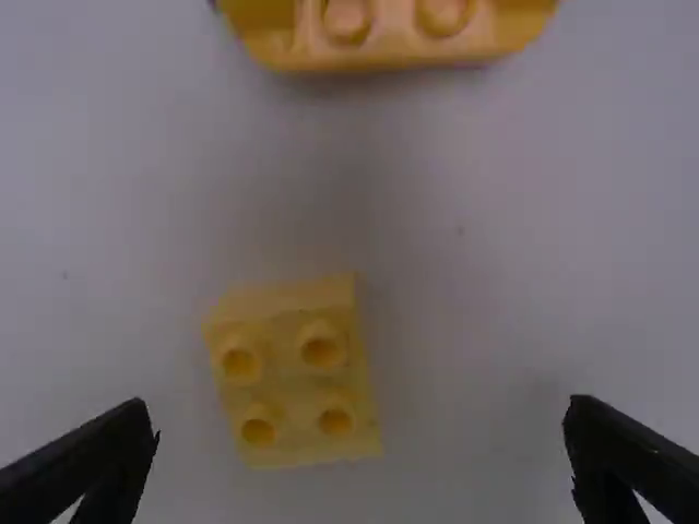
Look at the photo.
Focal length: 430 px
**Question:** In the eye-in-hand camera, how far vertically is the yellow block from the gripper's approach line (millimetres)?
**Answer:** up by 14 millimeters

**Question:** How far sideways must you move the gripper to be aligned with the yellow block (millimetres)?
**Answer:** left by 13 millimeters

